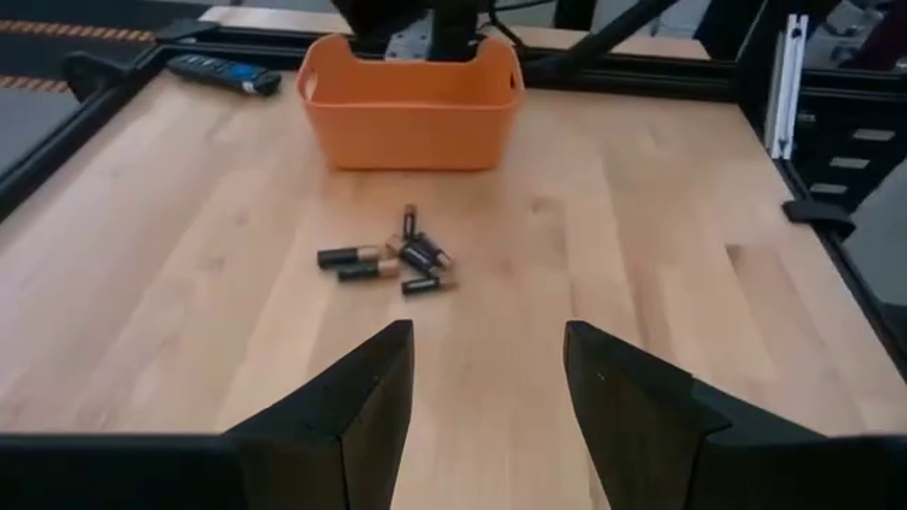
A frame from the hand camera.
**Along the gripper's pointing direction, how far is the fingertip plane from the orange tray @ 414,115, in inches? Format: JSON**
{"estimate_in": 13}

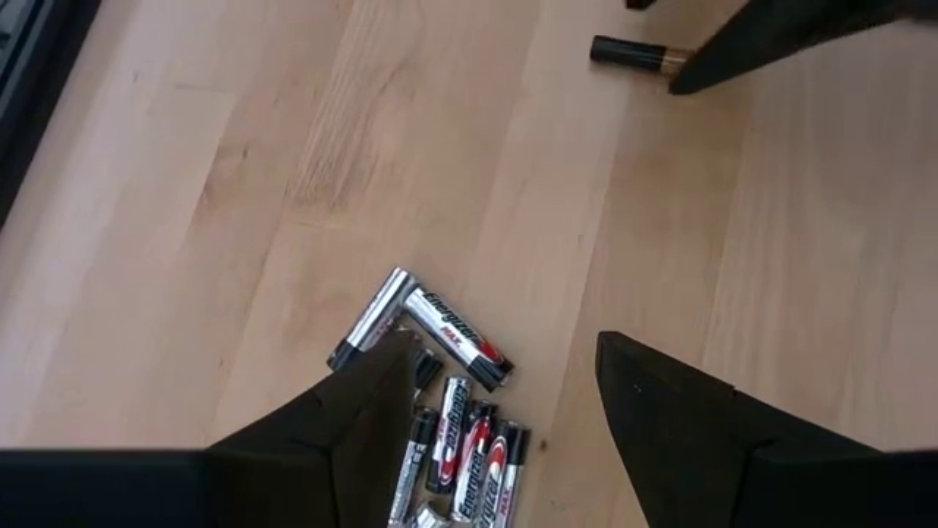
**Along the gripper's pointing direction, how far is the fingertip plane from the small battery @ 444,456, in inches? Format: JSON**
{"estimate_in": 2}

